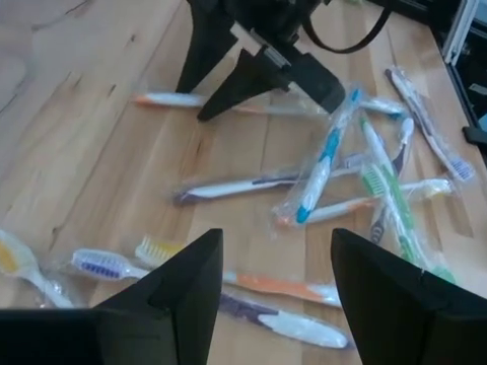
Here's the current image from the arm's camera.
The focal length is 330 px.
> If the yellow-bristled toothbrush located at <8, 252> were pushed farther away from the gripper in the camera view, which side of the gripper would it end up on, left or right? Format: JSON
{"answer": "left"}
> Turn the photo upside down with a half-turn. Is the green-bristled toothbrush located at <388, 196> then to the left or right of the yellow-bristled toothbrush located at <8, 252>? Format: JSON
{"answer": "left"}
> Compared with the yellow-bristled toothbrush located at <8, 252>, does the green-bristled toothbrush located at <388, 196> have more room between it and the photo's top edge? Format: JSON
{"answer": "no"}
> Sorting items by how far they are from the camera, farthest first, does the green-bristled toothbrush located at <388, 196> come after the yellow-bristled toothbrush located at <8, 252>? Format: JSON
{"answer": "no"}
